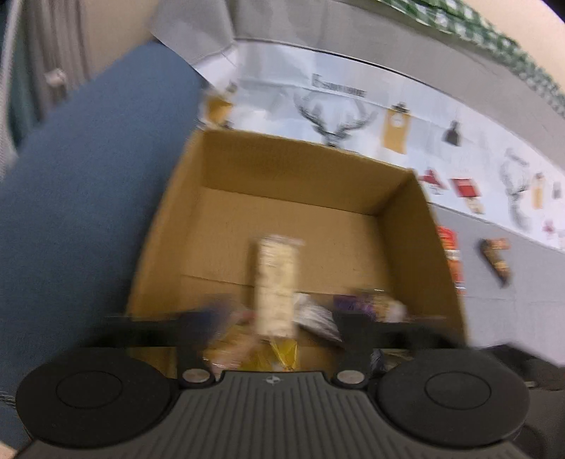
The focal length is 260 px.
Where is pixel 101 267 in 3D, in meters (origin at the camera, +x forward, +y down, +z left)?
(0.172, 0.025, 0.135)

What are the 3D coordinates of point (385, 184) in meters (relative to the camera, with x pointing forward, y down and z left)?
(0.324, -0.068, -0.147)

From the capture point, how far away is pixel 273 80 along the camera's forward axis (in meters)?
0.46

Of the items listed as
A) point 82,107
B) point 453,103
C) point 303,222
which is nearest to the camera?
point 82,107

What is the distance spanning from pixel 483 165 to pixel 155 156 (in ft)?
2.47

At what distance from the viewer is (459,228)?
0.45 metres

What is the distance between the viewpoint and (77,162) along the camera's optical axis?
0.599 feet

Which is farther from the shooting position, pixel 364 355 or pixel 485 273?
pixel 485 273

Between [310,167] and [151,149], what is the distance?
188 millimetres

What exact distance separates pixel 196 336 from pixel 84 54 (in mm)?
925

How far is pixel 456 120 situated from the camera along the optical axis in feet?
1.61

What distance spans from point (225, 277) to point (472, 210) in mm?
573

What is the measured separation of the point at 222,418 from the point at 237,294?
0.24 m

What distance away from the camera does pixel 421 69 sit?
436 mm

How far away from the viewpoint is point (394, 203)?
0.34 metres

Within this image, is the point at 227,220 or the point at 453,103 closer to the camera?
the point at 227,220

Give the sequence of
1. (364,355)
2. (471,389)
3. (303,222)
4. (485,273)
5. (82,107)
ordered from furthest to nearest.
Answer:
(485,273) > (303,222) > (82,107) > (364,355) > (471,389)

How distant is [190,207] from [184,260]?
0.06m

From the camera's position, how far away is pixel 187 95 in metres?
0.34

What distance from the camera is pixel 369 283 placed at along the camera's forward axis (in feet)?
1.03

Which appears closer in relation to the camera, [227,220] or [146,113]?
[146,113]

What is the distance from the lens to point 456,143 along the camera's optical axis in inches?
20.36

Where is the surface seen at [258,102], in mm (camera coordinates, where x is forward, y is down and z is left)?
(494, -273, 33)
